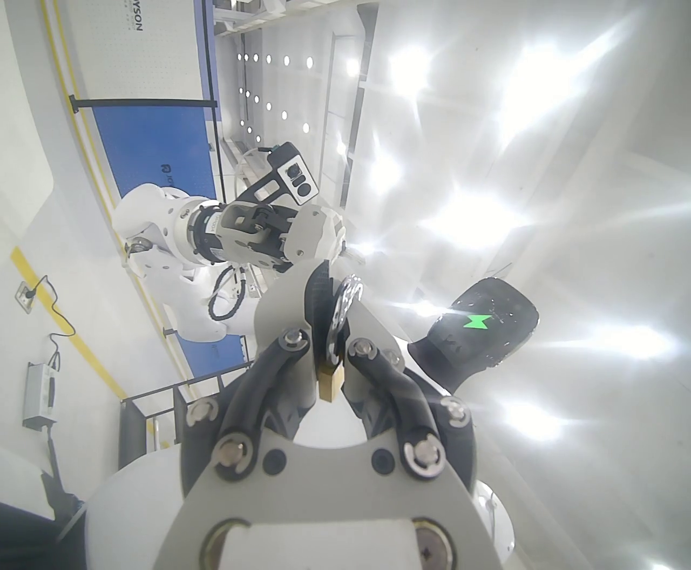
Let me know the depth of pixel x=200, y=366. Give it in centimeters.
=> 488.0 cm
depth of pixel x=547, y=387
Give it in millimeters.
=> 3322 mm
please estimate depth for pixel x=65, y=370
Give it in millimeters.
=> 1328 mm
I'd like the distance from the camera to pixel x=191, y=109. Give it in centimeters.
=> 232.3 cm
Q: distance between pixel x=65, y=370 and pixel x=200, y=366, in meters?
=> 3.876 m
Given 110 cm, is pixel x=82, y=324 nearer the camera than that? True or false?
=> false
